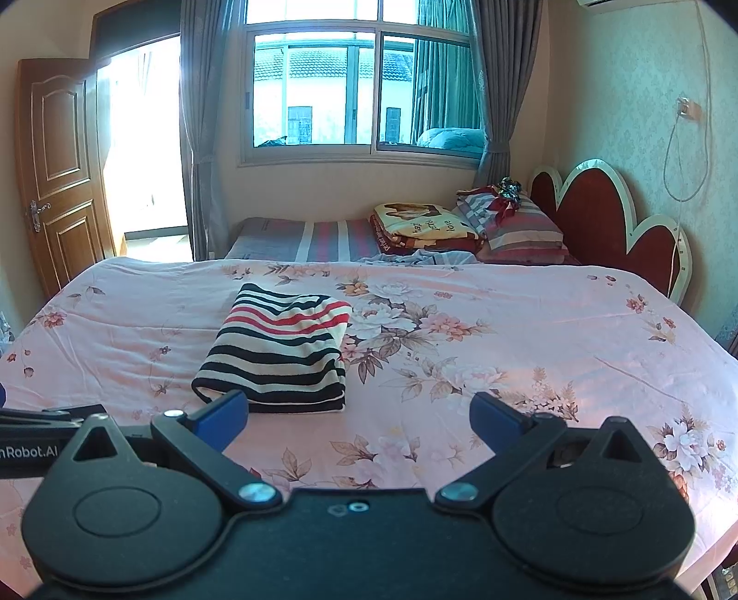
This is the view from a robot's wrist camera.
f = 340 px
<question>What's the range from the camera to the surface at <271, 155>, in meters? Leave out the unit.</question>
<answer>2.013</answer>
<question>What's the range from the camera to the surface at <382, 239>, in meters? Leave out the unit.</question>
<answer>1.771</answer>
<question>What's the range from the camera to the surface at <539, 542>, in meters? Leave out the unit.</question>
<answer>0.040</answer>
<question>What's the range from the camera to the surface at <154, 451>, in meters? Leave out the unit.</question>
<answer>0.075</answer>
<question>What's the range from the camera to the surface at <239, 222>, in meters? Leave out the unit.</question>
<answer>2.149</answer>
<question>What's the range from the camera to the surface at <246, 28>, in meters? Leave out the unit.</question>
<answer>1.527</answer>
